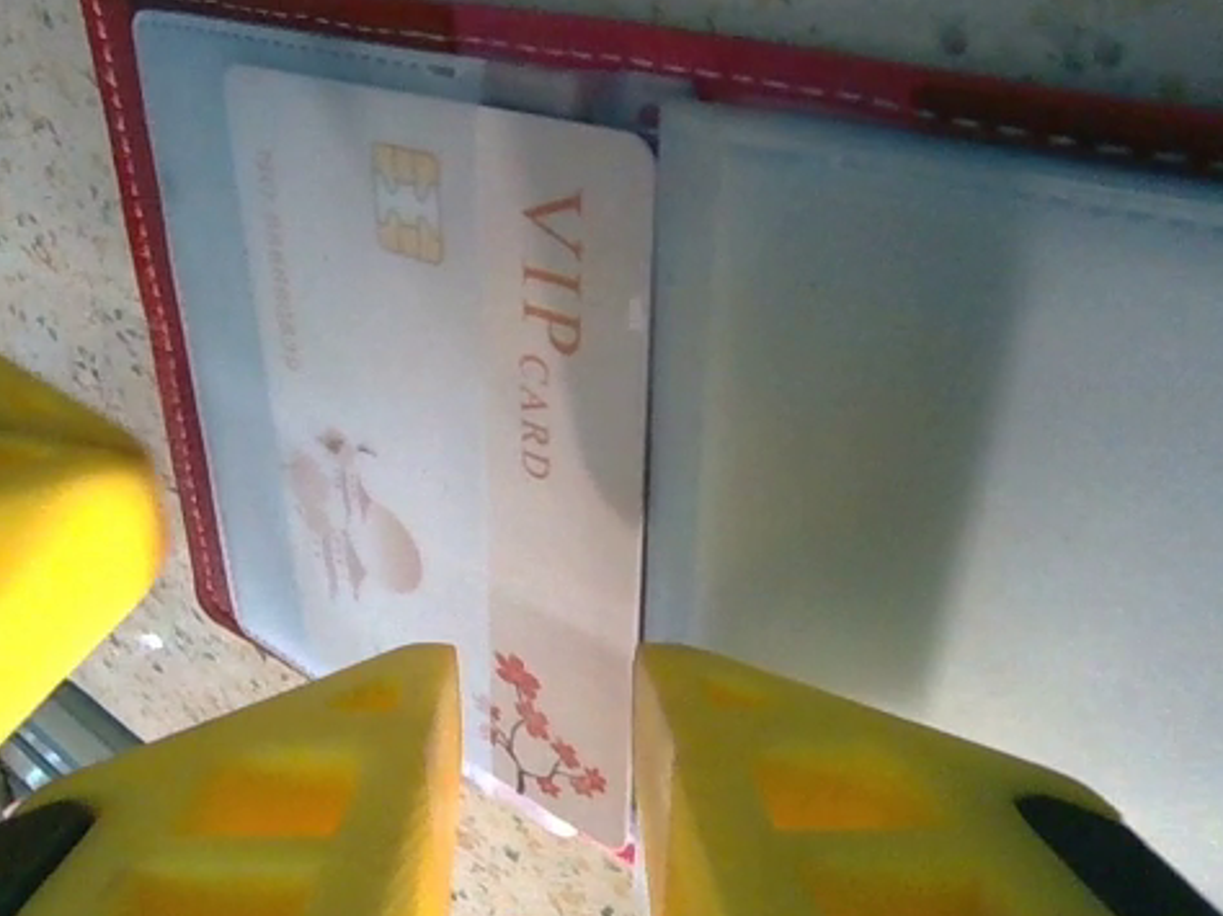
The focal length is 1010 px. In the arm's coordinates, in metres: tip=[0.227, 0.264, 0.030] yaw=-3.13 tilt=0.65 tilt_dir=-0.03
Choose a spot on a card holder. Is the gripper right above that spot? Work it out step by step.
Card holder: pixel (179, 181)
Going straight down, the gripper lands at: (628, 611)
Offset right in the image ≈ -0.067 m
Offset up in the image ≈ 0.034 m
Image right, in the arm's axes = (cos(yaw), sin(yaw)) = (cos(-3.13), sin(-3.13)) = (-1.000, -0.012)
Image up, in the arm's axes = (-sin(yaw), cos(yaw)) = (0.012, -1.000)
Move = offset right * image right + offset up * image up = -0.067 * (-1.000, -0.012) + 0.034 * (0.012, -1.000) = (0.067, -0.033) m
Goal = tip + move = (0.227, 0.264) + (0.067, -0.033) = (0.294, 0.231) m
Length of the move = sqrt(0.067^2 + (-0.033)^2) = 0.075 m
Lined up (within 0.02 m)? 0.075 >= 0.02, so no
